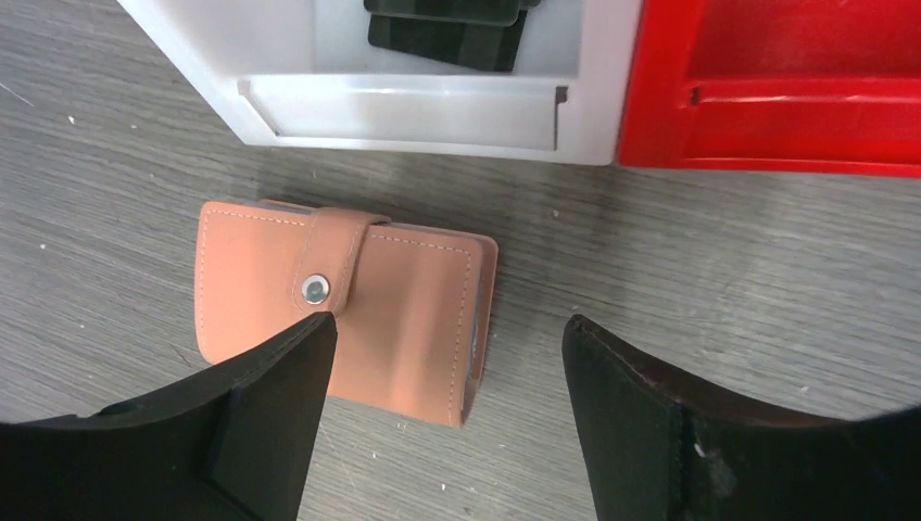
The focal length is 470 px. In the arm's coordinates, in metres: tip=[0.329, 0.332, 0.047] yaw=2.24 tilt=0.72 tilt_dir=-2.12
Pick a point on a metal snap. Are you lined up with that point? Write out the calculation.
Metal snap: pixel (315, 288)
Going straight down, the gripper lands at: (447, 321)
Error right in the picture: about -0.043 m
Error up in the picture: about 0.010 m
Picture right, in the arm's axes = (cos(yaw), sin(yaw)) = (cos(2.24), sin(2.24)) = (-0.620, 0.784)
Picture up, in the arm's axes = (-sin(yaw), cos(yaw)) = (-0.784, -0.620)
Move = error right * picture right + error up * picture up = -0.043 * (-0.620, 0.784) + 0.010 * (-0.784, -0.620) = (0.019, -0.040) m
New position = tip + move = (0.329, 0.332) + (0.019, -0.040) = (0.348, 0.292) m
Distance to move = sqrt(0.019^2 + (-0.040)^2) = 0.044 m
Lined up (within 0.02 m)? 0.044 >= 0.02, so no
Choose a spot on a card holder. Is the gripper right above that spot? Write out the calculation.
Card holder: pixel (401, 277)
Going straight down, the gripper lands at: (447, 321)
Error right in the picture: about -0.016 m
Error up in the picture: about 0.014 m
Picture right, in the arm's axes = (cos(yaw), sin(yaw)) = (cos(2.24), sin(2.24)) = (-0.620, 0.784)
Picture up, in the arm's axes = (-sin(yaw), cos(yaw)) = (-0.784, -0.620)
Move = error right * picture right + error up * picture up = -0.016 * (-0.620, 0.784) + 0.014 * (-0.784, -0.620) = (-0.001, -0.021) m
New position = tip + move = (0.329, 0.332) + (-0.001, -0.021) = (0.328, 0.311) m
Distance to move = sqrt((-0.001)^2 + (-0.021)^2) = 0.021 m
Lined up (within 0.02 m)? 0.021 >= 0.02, so no
